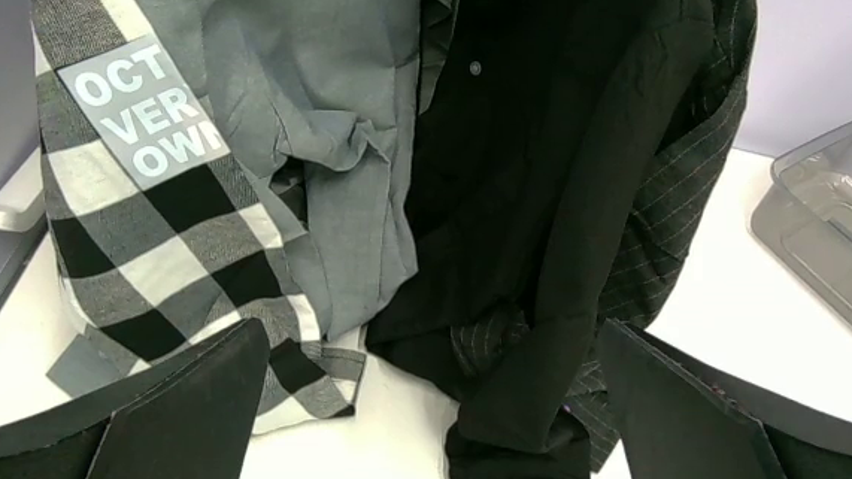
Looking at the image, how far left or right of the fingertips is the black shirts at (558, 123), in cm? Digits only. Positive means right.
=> 6.7
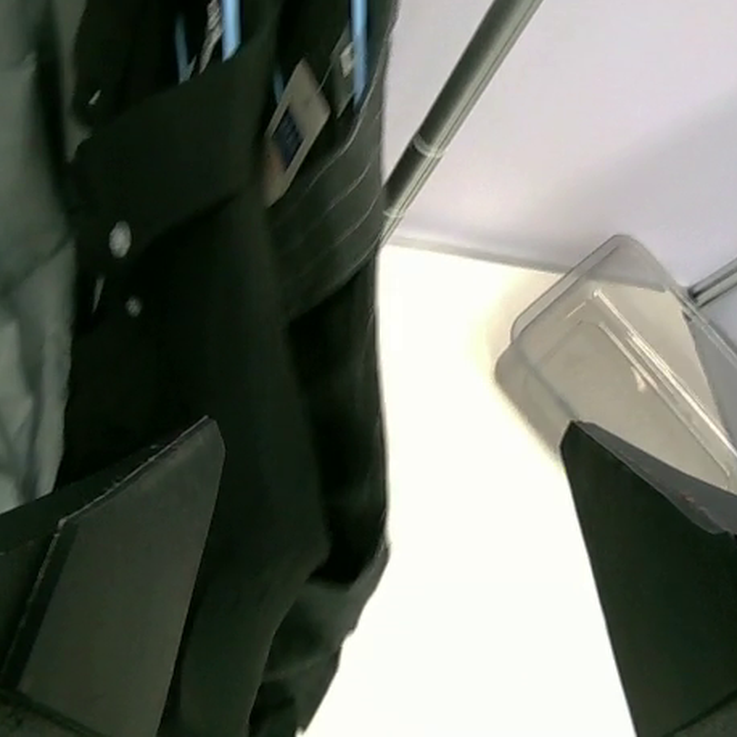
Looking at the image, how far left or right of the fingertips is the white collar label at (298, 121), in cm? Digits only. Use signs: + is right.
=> -3.6
